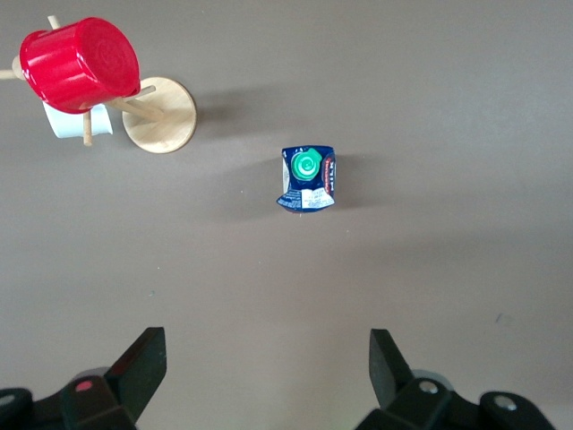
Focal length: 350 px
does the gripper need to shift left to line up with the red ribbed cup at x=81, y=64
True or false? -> True
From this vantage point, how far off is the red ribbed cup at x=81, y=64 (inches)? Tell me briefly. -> Roughly 11 inches from the viewpoint.
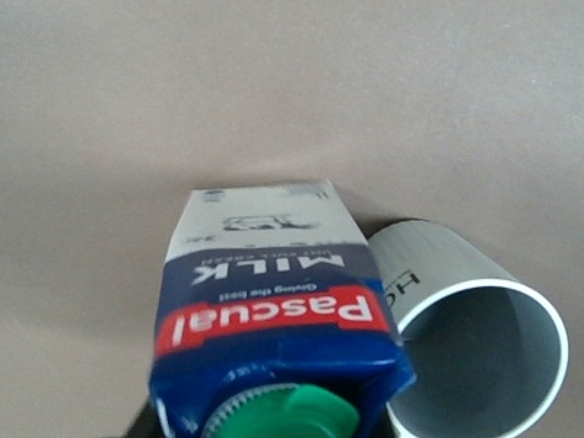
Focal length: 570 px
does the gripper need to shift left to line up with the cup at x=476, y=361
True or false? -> False
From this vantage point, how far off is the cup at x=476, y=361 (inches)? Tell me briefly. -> Roughly 11 inches from the viewpoint.
